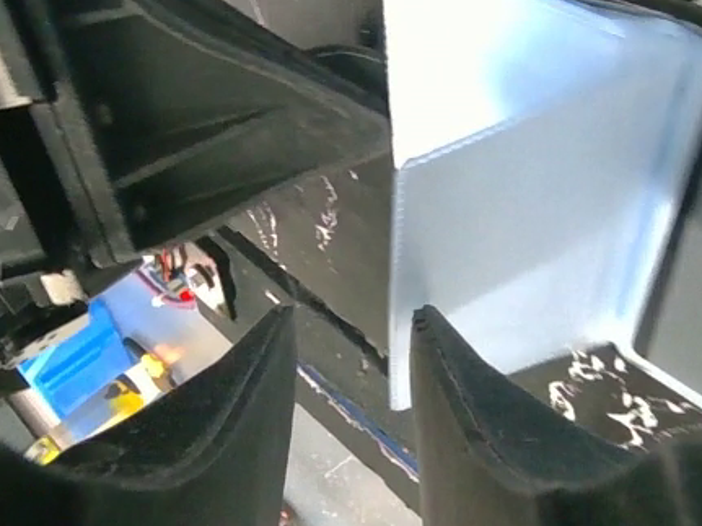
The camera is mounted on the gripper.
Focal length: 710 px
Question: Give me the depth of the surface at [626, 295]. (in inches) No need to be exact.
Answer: Depth: 7 inches.

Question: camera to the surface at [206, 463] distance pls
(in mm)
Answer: About 67 millimeters.

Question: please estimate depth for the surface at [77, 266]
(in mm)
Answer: I'd say 166 millimeters.

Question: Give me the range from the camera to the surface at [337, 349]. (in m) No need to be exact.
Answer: The depth is 0.38 meters.

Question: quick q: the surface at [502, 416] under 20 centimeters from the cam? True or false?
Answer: true

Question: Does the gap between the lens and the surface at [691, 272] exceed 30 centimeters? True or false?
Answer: false

